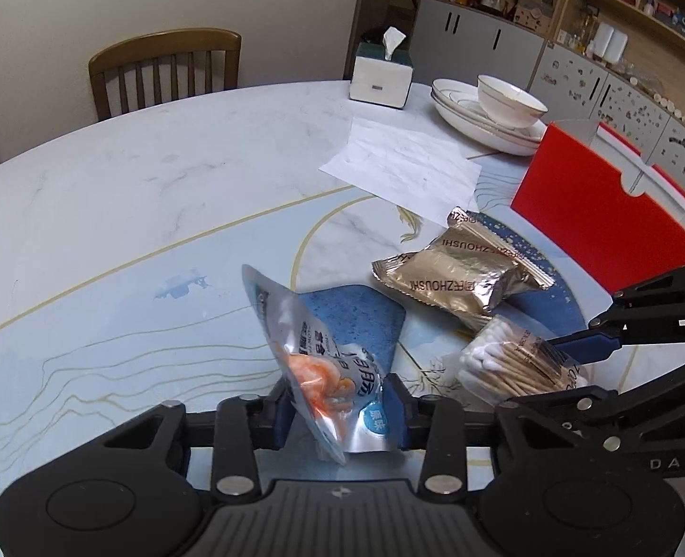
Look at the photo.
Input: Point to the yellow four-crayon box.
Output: I can't answer that: there isn't a yellow four-crayon box in the photo.
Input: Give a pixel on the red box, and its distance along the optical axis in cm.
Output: (600, 216), 27.4cm
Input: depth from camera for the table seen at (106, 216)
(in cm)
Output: Approximately 25.0cm.
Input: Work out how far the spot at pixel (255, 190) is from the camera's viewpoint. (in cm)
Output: 29.6cm or so.
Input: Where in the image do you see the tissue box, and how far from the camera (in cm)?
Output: (382, 76), 46.0cm
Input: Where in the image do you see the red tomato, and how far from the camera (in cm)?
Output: I can't answer that: there isn't a red tomato in the photo.
